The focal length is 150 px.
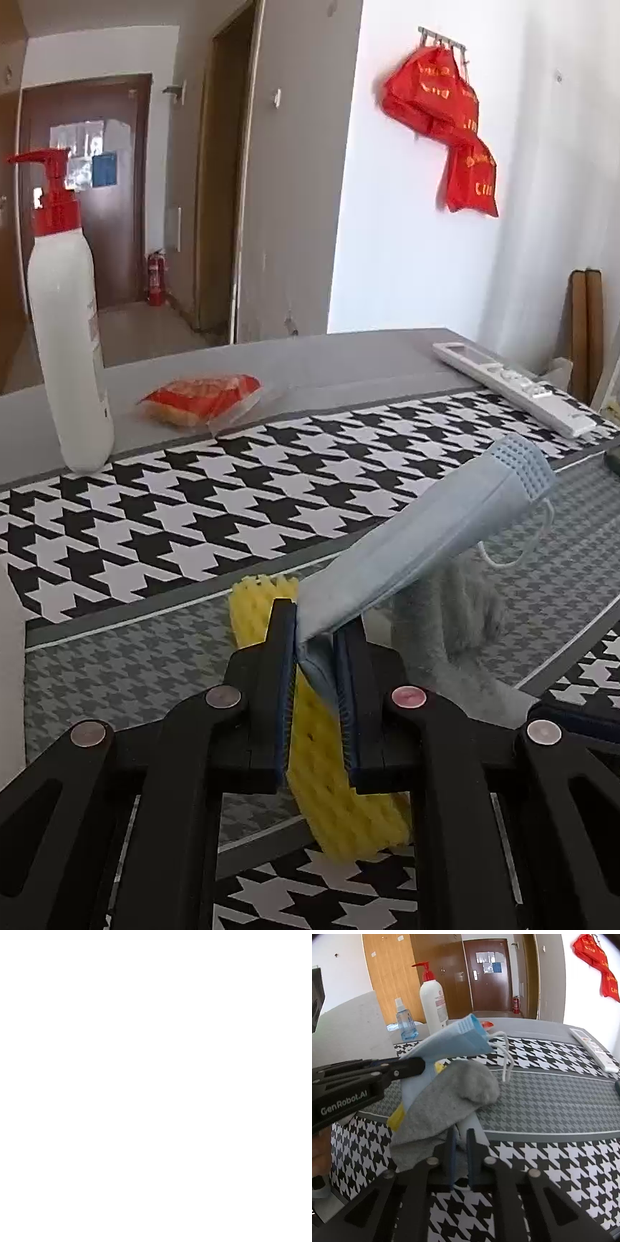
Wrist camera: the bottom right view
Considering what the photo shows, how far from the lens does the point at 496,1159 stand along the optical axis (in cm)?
7.6

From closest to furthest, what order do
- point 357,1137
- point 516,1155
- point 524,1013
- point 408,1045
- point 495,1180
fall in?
1. point 495,1180
2. point 516,1155
3. point 357,1137
4. point 408,1045
5. point 524,1013

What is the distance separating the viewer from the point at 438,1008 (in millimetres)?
287

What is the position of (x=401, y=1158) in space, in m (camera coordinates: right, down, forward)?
(-0.055, 0.061, 0.106)

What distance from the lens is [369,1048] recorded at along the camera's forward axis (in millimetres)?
180

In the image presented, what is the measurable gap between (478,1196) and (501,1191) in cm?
6.2

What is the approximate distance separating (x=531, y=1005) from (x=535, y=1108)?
2.69m

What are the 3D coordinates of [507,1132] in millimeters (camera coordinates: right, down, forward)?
(43, 45, 138)

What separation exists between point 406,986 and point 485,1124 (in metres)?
1.50

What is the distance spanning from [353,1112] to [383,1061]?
0.242 ft

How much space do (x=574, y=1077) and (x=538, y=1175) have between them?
19.4 cm

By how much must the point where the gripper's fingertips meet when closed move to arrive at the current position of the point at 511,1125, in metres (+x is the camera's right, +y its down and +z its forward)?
(0.052, -0.004, 0.018)

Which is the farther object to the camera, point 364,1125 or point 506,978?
point 506,978

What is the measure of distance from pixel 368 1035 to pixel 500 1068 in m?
0.21

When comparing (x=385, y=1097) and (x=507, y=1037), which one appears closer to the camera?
(x=385, y=1097)

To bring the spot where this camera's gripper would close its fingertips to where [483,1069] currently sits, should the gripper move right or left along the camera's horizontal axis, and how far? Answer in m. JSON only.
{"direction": "right", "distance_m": 0.022}

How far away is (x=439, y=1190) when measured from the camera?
61mm

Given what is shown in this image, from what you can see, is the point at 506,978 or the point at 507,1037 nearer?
the point at 507,1037

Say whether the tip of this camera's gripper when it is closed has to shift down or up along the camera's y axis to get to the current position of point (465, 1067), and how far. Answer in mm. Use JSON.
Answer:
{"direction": "up", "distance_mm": 64}

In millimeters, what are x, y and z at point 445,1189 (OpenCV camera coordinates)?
(-10, 53, 62)

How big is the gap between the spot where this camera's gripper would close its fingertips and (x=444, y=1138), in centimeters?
1.7

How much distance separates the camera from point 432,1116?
0.396 ft

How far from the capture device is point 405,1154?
0.11m

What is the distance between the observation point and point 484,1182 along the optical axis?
0.207 feet

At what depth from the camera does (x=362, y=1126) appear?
0.535 feet

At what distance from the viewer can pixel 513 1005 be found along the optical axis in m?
2.96

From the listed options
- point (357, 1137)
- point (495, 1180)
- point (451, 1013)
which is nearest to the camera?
point (495, 1180)
